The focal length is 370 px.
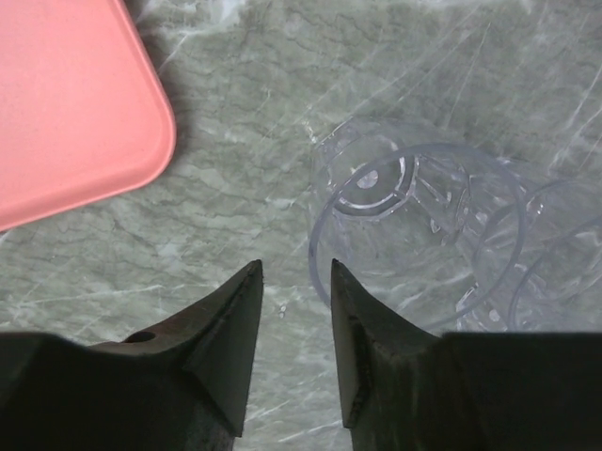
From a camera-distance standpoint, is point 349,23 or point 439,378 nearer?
point 439,378

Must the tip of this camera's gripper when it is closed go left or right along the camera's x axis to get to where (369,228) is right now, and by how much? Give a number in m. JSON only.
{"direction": "right", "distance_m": 0.044}

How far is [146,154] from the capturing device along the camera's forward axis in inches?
7.75

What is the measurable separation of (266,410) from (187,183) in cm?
21.2

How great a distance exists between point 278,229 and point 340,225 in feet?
0.13

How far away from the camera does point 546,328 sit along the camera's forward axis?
0.983 ft

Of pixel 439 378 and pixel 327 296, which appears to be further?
pixel 327 296

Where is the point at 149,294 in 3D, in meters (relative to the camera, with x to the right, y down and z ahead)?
(-0.106, 0.047, 0.245)

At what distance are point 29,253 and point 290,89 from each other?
0.18 meters

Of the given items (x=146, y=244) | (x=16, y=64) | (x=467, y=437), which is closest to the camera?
(x=467, y=437)

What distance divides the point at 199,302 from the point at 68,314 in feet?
0.67

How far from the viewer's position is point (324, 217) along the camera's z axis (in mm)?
230

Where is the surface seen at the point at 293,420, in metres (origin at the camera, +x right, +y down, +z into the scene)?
(-0.013, 0.173, 0.324)

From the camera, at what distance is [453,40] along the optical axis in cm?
18.8

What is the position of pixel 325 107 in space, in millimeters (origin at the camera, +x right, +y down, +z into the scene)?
(9, -62, 198)

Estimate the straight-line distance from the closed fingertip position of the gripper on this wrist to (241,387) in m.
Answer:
0.06

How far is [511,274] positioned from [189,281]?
22.7cm

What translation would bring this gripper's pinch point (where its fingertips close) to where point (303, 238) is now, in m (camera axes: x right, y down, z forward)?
(0.002, -0.009, 0.086)

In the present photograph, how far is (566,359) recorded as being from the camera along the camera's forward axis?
0.03 meters

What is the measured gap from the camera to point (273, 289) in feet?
0.83

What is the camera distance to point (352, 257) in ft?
0.81

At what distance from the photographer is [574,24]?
190 mm

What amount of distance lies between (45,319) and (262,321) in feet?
0.48

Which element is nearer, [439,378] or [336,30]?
[439,378]

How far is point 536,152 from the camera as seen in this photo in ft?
0.73

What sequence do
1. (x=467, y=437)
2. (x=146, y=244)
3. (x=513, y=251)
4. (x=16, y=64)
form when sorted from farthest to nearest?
(x=513, y=251) → (x=146, y=244) → (x=16, y=64) → (x=467, y=437)

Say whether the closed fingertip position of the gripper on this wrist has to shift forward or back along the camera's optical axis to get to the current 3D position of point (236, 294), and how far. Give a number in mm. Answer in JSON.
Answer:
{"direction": "back", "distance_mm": 45}
